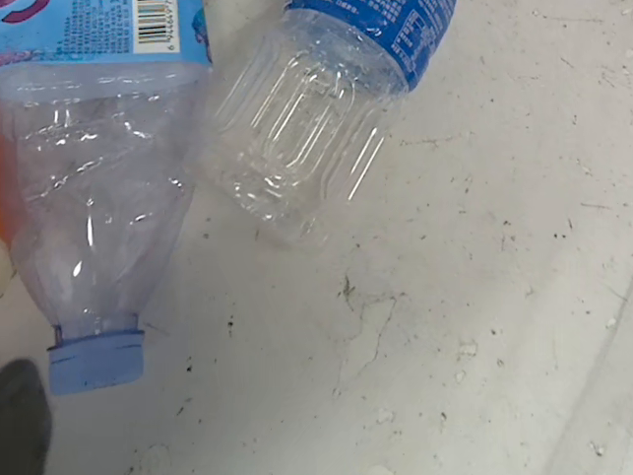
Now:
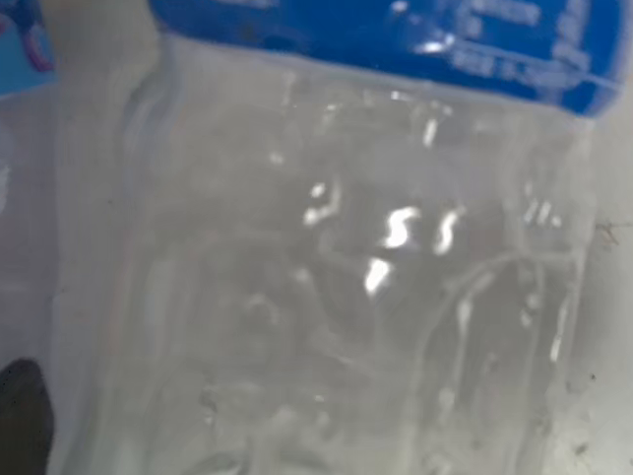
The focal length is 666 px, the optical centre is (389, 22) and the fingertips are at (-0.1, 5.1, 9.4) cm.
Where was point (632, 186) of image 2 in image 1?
[443, 124]
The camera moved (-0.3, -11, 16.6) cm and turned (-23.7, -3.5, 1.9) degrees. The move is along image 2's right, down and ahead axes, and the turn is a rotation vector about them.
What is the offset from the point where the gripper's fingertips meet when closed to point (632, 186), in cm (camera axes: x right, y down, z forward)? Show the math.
In image 1: (443, 124)
Lens distortion: small
Corrected for the turn = (443, 124) rotated by (23.7, 3.5, -1.9) degrees = (485, -159)
Shift in y = -159 - 186 = -345 px
Pixels from centre = -159 - 22 = -181 px
Depth = (focal length * move down - pixels from centre * move ahead) / shift = (666 * (-11) - (-181) * 16.6) / (-345) = (-7326 - (-3004.6)) / (-345) = -4321.4 / (-345) = 12.5 cm
Right of the camera: about 4.6 cm
Down from the camera: about 2.9 cm
Offset = (right, down, depth) - fingertips = (4.6, 2.9, 12.5) - (-0.1, 5.1, 9.4) = (4.7, -2.2, 3.1) cm
If I closed now, would that point be between the fingertips? no
